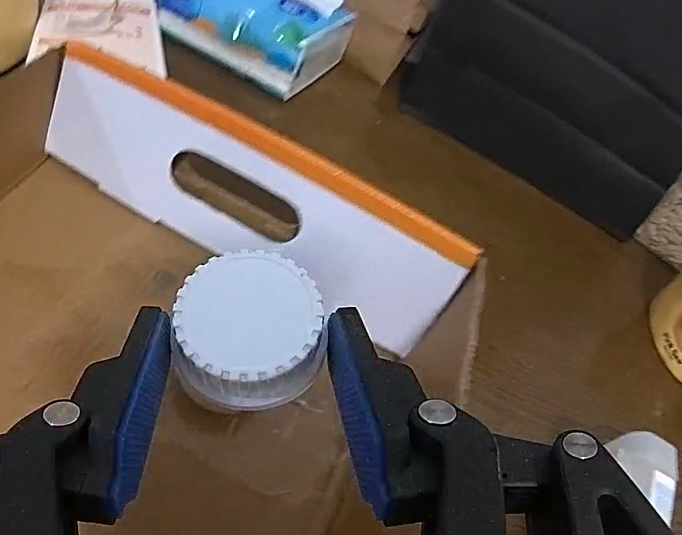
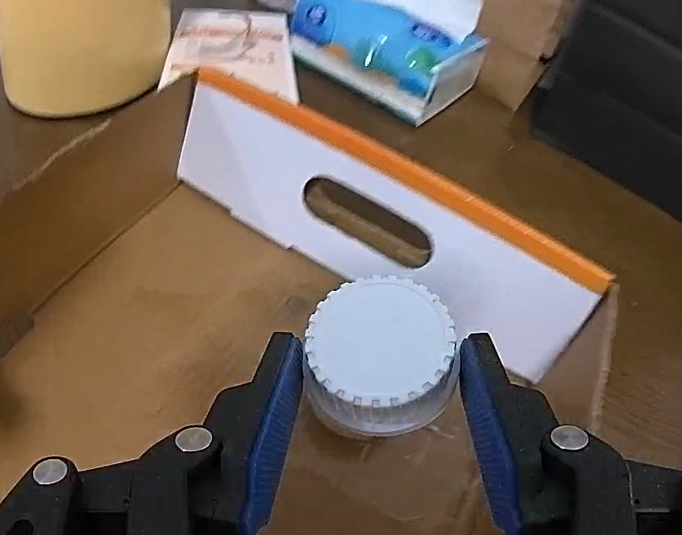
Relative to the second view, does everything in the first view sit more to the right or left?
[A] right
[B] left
[B]
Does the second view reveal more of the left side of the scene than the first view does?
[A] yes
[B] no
[A]
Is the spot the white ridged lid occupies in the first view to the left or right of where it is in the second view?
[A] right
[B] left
[B]
